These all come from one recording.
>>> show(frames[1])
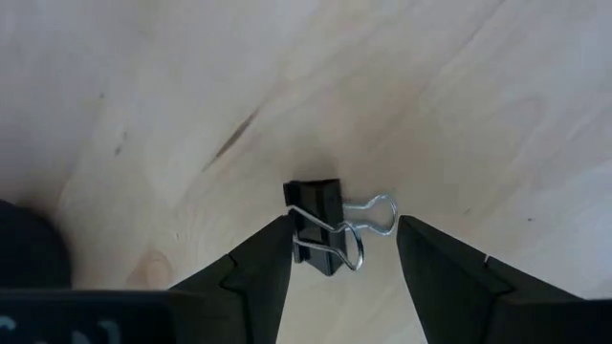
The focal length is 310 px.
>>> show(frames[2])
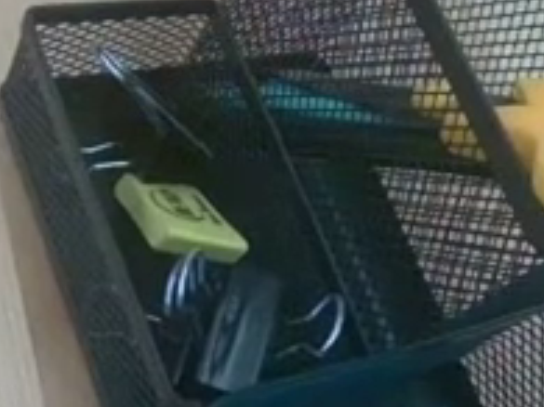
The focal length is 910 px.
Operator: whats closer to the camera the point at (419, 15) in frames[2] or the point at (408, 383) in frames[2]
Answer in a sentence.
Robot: Of the point at (419, 15) in frames[2] and the point at (408, 383) in frames[2], the one in front from the camera's view is the point at (419, 15) in frames[2].
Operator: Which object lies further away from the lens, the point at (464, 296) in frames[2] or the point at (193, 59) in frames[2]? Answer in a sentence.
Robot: Depth comparison of the point at (464, 296) in frames[2] and the point at (193, 59) in frames[2]: the farther is the point at (193, 59) in frames[2].
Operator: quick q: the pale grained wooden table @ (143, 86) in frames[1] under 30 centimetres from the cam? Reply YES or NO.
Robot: YES
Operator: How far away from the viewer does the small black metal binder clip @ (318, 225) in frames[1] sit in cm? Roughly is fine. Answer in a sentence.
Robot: The distance between the lens and the small black metal binder clip @ (318, 225) in frames[1] is 11 centimetres.
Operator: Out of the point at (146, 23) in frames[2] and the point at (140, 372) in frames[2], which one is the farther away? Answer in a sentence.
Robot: For the point at (146, 23) in frames[2] versus the point at (140, 372) in frames[2], the deeper object is the point at (146, 23) in frames[2].
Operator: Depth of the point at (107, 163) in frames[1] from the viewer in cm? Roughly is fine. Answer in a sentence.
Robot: The distance from the camera to the point at (107, 163) in frames[1] is 14 centimetres.
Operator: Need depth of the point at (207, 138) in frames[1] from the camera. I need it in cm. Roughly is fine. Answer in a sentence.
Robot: Seen from the camera, the point at (207, 138) in frames[1] lies at a depth of 12 centimetres.
